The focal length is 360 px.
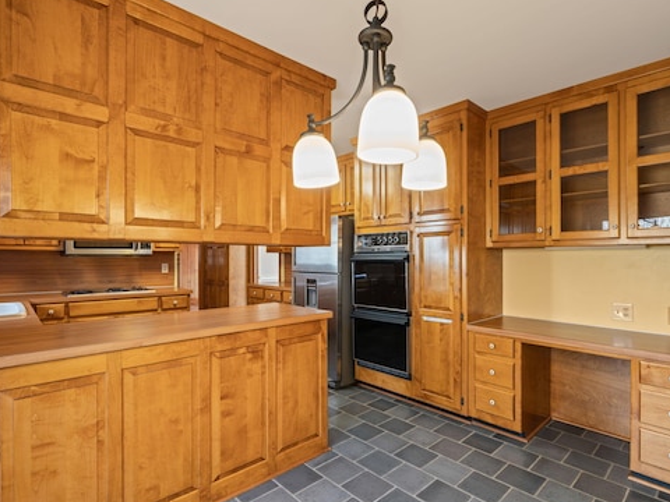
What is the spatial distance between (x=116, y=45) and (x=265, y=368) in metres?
1.72

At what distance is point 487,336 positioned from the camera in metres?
2.64

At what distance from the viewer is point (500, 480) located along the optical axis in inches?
80.8

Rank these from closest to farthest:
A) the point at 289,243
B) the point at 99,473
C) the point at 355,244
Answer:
the point at 99,473 → the point at 289,243 → the point at 355,244

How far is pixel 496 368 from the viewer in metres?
2.59

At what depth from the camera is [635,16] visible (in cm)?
176

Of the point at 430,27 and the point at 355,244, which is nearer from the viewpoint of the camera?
the point at 430,27

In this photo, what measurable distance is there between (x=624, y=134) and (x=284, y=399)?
2706 millimetres

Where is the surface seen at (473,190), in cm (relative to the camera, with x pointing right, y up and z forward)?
(110, 48, 282)

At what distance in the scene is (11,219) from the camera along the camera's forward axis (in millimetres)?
1451

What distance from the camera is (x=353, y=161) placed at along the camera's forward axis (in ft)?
12.0

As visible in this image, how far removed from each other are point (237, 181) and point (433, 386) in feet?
7.25

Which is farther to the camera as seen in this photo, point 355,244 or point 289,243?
point 355,244

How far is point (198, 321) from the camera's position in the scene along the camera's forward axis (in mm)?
2001

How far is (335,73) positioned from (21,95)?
5.39 feet

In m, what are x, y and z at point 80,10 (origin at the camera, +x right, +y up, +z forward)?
(-1.07, 1.01, 1.59)

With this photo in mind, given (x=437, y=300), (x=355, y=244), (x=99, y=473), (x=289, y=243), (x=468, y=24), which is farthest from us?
(x=355, y=244)

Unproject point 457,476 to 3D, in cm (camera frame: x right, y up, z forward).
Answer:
(72, -133, 211)

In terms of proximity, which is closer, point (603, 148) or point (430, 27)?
point (430, 27)

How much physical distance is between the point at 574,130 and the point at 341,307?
7.79 feet

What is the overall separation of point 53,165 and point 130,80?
0.51 meters

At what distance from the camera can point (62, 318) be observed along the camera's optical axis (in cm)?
361

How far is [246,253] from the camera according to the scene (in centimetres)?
559
